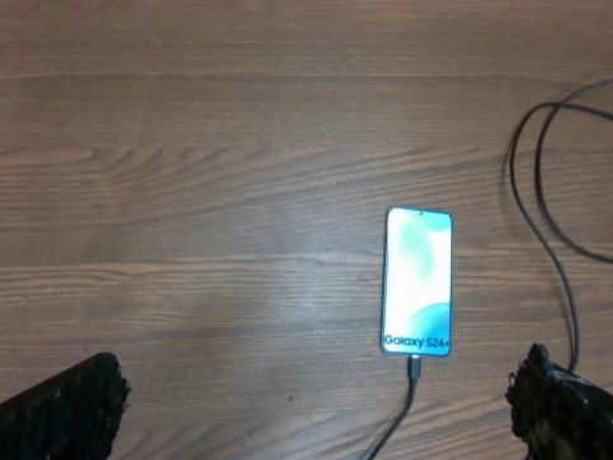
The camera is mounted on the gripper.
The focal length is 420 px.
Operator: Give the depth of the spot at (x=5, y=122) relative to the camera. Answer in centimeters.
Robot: 44.7 cm.
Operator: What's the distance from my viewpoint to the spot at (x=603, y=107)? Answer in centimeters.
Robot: 52.7 cm.
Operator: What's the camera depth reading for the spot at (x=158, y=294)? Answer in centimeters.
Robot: 42.5 cm.
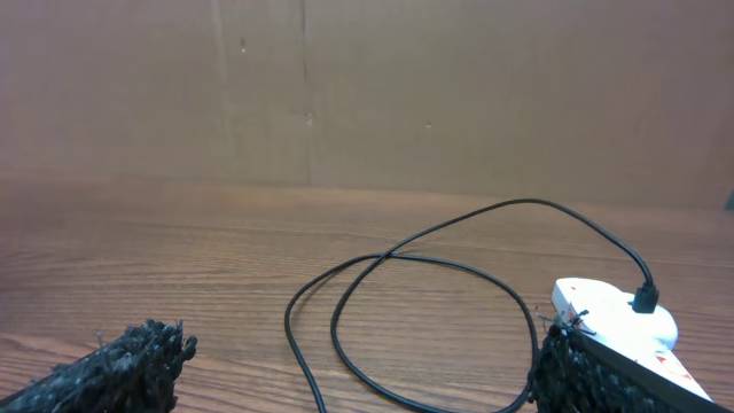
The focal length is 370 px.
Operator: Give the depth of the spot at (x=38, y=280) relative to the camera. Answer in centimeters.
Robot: 40.9 cm.
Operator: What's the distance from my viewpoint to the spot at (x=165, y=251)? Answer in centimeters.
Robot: 46.3 cm.
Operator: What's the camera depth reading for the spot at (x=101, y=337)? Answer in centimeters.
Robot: 33.1 cm.
